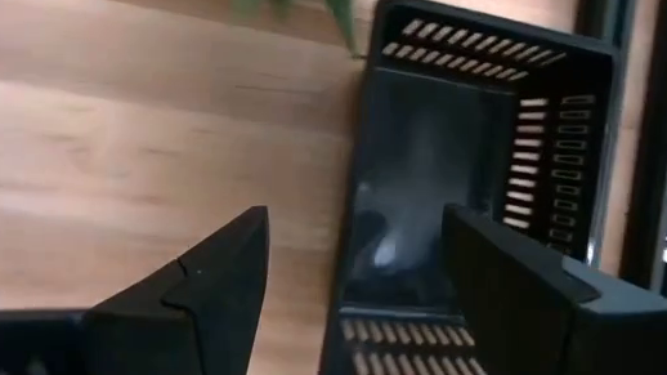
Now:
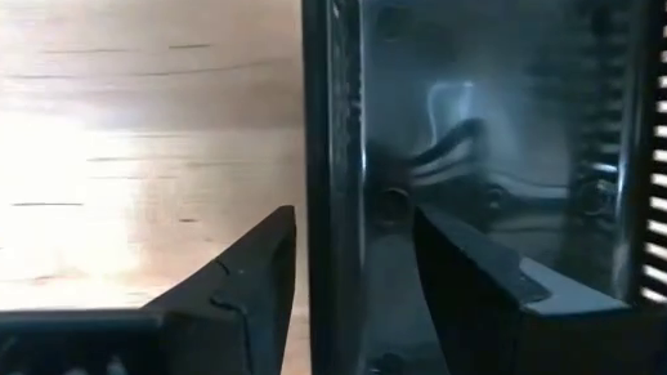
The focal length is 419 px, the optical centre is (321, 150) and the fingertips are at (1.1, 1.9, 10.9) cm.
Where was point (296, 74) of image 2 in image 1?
[327, 104]
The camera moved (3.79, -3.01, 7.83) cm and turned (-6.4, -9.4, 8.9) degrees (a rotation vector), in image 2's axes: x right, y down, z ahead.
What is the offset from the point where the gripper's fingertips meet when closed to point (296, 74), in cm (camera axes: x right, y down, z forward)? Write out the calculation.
Same point in image 1: (327, 104)
Lens distortion: small
With the camera's turn undone = (327, 104) rotated by (6.4, 9.4, -8.9) degrees = (386, 49)
Parallax in x = 386 - 296 = 90 px
Pixels from centre = 386 - 321 = 65 px
Depth = (focal length * move right - pixels from centre * move ahead) / parallax = (419 * 3.79 - 65 * 7.83) / 90 = (1588.01 - 508.95) / 90 = 1079.06 / 90 = 12.0 cm
Right of the camera = (x - centre x) * depth / focal length = (296 - 321) * 12.0 / 419 = -0.7 cm
Down from the camera = (y - centre y) * depth / focal length = (74 - 150) * 12.0 / 419 = -2.2 cm
From the fingertips = (right, down, depth) - fingertips = (-0.7, -2.2, 12.0) - (1.1, 1.9, 10.9) = (-1.8, -4.1, 1.1) cm
If I closed now, would that point be between the fingertips? no
